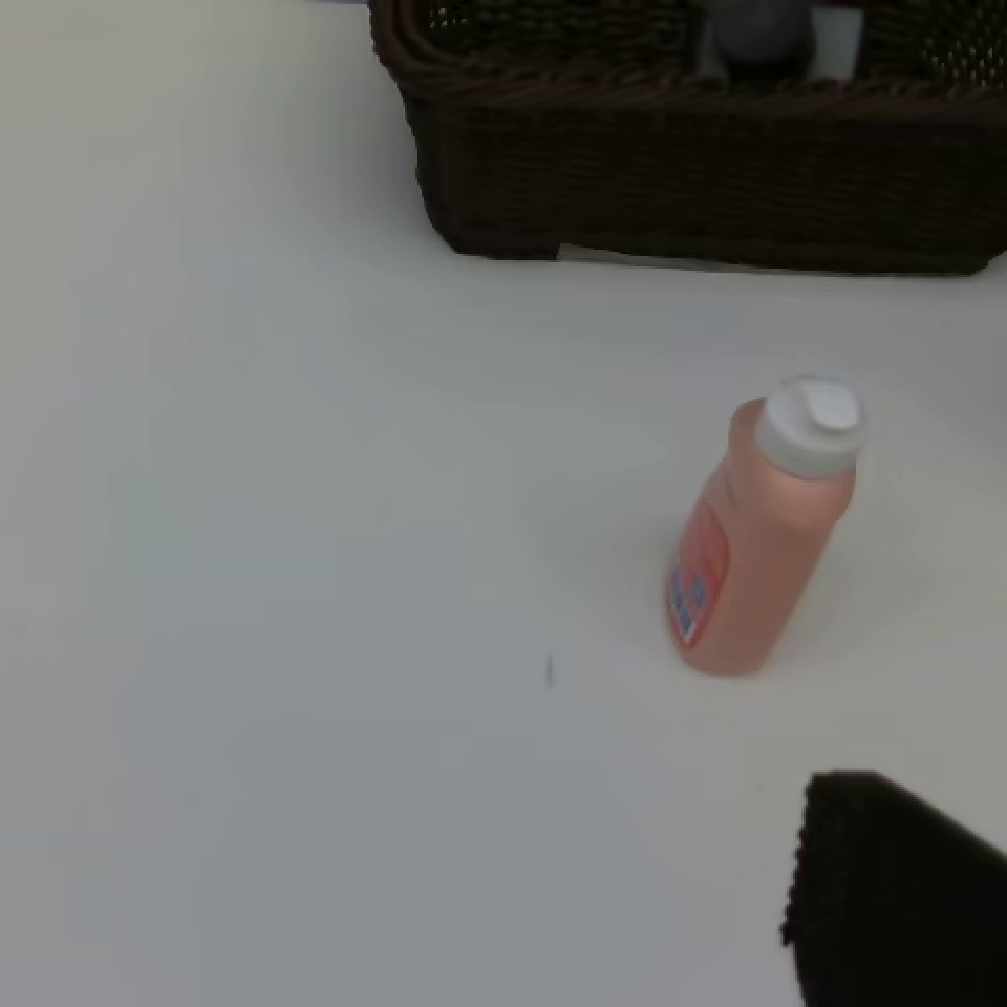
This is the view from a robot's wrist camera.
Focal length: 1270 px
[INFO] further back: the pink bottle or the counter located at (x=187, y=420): the counter
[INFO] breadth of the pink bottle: 4 cm
